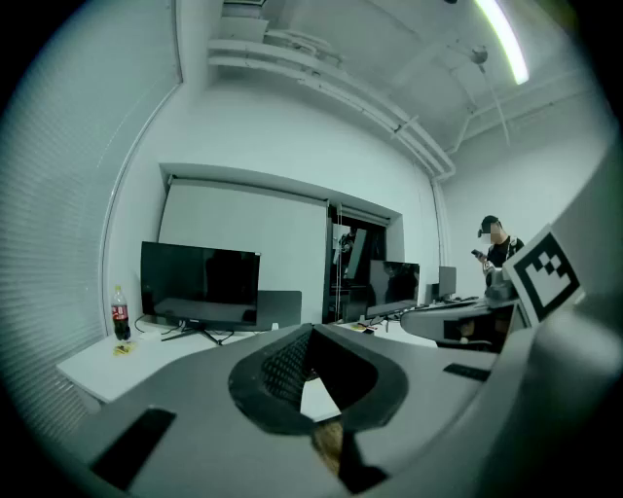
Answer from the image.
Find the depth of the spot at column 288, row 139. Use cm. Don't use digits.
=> one hundred ten centimetres
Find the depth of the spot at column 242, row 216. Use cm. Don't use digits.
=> one hundred five centimetres
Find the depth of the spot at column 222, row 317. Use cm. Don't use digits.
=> sixty-five centimetres
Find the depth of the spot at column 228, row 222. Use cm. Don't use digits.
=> one hundred one centimetres
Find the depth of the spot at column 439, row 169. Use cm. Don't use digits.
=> one hundred seventy-six centimetres
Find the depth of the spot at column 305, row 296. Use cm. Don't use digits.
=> one hundred twelve centimetres
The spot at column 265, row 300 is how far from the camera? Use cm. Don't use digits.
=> eighty-two centimetres
